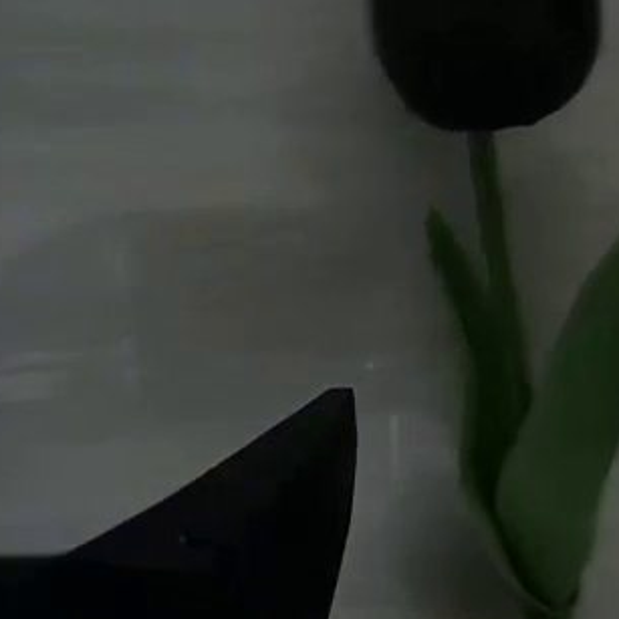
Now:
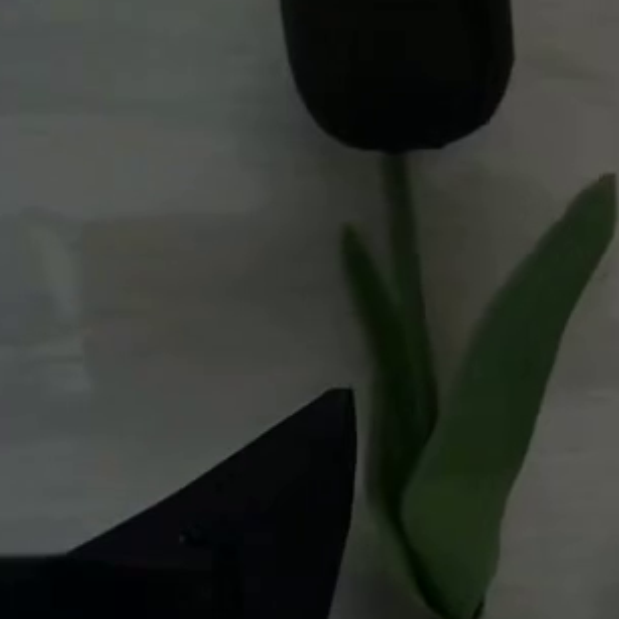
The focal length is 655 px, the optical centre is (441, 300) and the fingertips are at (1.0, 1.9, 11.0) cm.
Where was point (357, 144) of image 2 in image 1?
[445, 126]
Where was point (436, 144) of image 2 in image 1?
[528, 120]
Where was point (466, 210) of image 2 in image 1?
[552, 195]
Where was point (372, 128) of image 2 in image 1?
[461, 108]
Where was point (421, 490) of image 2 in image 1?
[516, 472]
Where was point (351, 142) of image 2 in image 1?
[439, 124]
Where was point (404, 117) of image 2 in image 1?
[492, 101]
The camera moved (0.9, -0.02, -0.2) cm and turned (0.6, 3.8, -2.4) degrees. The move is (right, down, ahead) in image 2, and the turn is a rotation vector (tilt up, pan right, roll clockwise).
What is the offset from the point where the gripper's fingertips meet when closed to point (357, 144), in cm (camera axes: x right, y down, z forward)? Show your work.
Same point in image 1: (445, 126)
Lens distortion: small
With the camera's turn undone = (445, 126) rotated by (-0.6, -3.8, 2.4) degrees = (409, 132)
Shift in x = 409 - 357 = 52 px
Pixels from centre = 409 - 441 = -32 px
Depth = (focal length × move right - pixels from centre × move ahead) / shift = (655 × 0.9 - (-32) × (-0.2)) / 52 = (589.5 - 6.4) / 52 = 583.1 / 52 = 11.2 cm
Right of the camera = (x - centre x) × depth / focal length = (357 - 441) × 11.2 / 655 = -1.4 cm
Down from the camera = (y - centre y) × depth / focal length = (144 - 300) × 11.2 / 655 = -2.7 cm
Offset = (right, down, depth) - fingertips = (-1.4, -2.7, 11.2) - (1.0, 1.9, 11.0) = (-2.4, -4.6, 0.2) cm
Between the fingers? no
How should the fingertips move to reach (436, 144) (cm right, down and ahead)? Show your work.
Same point in image 1: (528, 120)
Lens distortion: small
With the camera's turn undone = (528, 120) rotated by (-0.6, -3.8, 2.4) degrees = (491, 131)
Shift in x = 491 - 436 = 55 px
Pixels from centre = 491 - 441 = 50 px
Depth = (focal length × move right - pixels from centre × move ahead) / shift = (655 × 0.9 - 50 × (-0.2)) / 55 = (589.5 - (-10)) / 55 = 599.5 / 55 = 10.9 cm
Right of the camera = (x - centre x) × depth / focal length = (436 - 441) × 10.9 / 655 = -0.1 cm
Down from the camera = (y - centre y) × depth / focal length = (144 - 300) × 10.9 / 655 = -2.6 cm
Offset = (right, down, depth) - fingertips = (-0.1, -2.6, 10.9) - (1.0, 1.9, 11.0) = (-1.1, -4.5, -0.1) cm
Between the fingers? no
